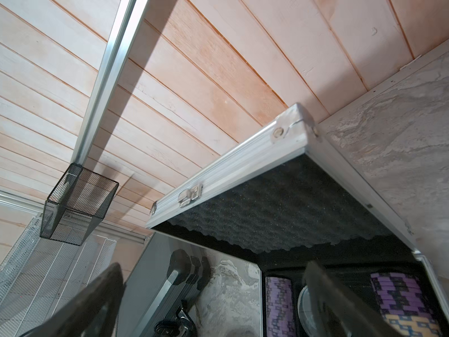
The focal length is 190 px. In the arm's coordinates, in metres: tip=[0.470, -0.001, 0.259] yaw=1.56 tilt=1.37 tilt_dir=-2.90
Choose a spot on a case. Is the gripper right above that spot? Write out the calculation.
Case: pixel (280, 205)
Spot straight below the gripper: (393, 327)
Error right in the picture ≈ 0.001 m
Error up in the picture ≈ 0.070 m
Picture right, in the arm's axes = (cos(yaw), sin(yaw)) = (cos(1.56), sin(1.56)) = (0.011, 1.000)
Picture up, in the arm's axes = (-sin(yaw), cos(yaw)) = (-1.000, 0.011)
Move = error right × picture right + error up × picture up = 0.001 × (0.011, 1.000) + 0.070 × (-1.000, 0.011) = (-0.070, 0.002) m
New position = tip + move = (0.470, -0.001) + (-0.070, 0.002) = (0.400, 0.001) m
Length of the move = √((-0.070)² + 0.002²) = 0.070 m
Lined up (within 0.02 m)? 0.070 ≥ 0.02, so no
